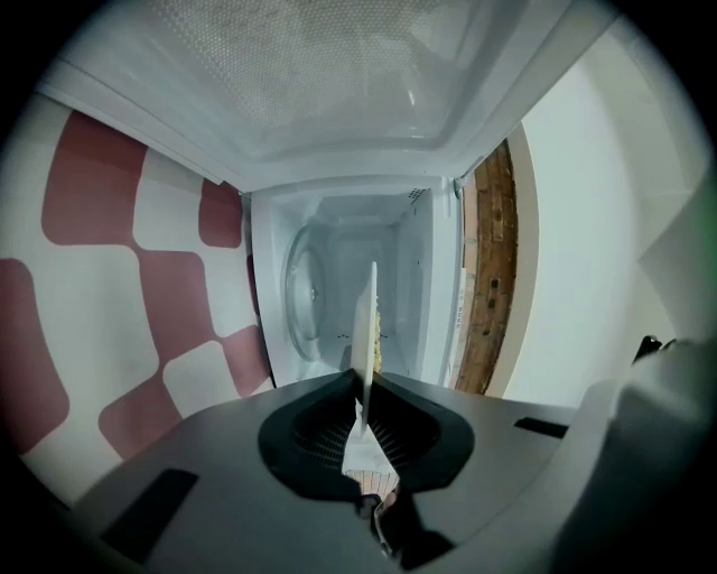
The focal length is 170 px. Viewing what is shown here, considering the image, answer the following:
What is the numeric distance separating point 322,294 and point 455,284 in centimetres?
28.0

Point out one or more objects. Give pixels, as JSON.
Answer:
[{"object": "glass turntable", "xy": [301, 296]}]

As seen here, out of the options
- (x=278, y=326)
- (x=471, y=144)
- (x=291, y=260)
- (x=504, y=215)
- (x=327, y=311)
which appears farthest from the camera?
(x=504, y=215)

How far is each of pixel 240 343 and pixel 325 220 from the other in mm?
287

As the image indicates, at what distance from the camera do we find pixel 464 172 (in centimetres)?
13.0

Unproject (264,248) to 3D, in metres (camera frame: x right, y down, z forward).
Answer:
(-0.110, -0.043, 0.179)

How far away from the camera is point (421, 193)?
175 mm

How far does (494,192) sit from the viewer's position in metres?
0.467

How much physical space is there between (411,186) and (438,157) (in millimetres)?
46

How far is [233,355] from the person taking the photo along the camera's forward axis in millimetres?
165

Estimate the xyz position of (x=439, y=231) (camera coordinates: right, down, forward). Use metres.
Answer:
(0.084, -0.057, 0.162)

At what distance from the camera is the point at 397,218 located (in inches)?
12.64

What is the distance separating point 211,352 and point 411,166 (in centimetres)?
27.1

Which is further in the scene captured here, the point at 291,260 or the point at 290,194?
the point at 291,260

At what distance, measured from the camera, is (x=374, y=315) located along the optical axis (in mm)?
101

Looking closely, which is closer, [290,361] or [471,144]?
[471,144]

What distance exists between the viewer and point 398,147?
115 millimetres

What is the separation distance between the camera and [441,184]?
0.152 metres
